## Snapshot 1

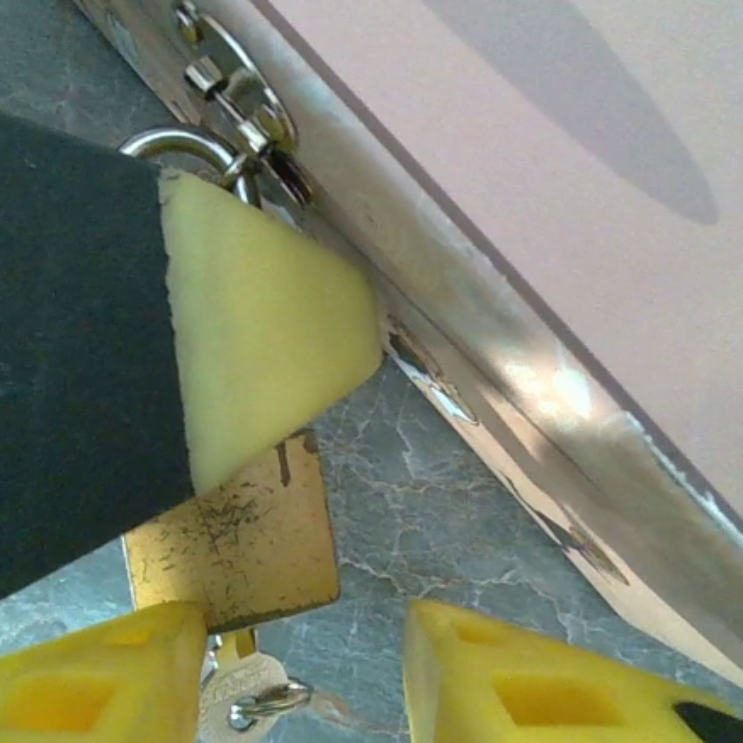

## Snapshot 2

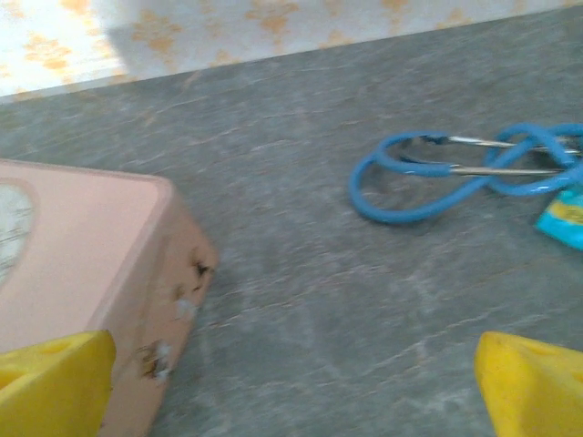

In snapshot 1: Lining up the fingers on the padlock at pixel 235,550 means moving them 1.0cm to the left and 1.1cm up.
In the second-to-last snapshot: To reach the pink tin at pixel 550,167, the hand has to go right.
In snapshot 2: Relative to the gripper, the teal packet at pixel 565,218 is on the right.
